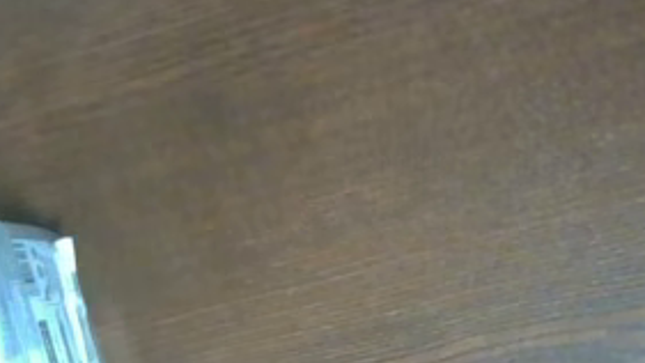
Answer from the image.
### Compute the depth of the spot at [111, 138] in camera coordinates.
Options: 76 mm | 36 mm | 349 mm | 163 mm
349 mm

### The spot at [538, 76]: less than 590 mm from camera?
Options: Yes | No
Yes

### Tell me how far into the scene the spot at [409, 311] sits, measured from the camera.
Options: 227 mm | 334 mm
334 mm

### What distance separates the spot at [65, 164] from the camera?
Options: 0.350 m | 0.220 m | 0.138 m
0.350 m

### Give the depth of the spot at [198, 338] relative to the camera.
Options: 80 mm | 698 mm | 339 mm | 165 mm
339 mm

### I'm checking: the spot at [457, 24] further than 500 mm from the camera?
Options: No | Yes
No

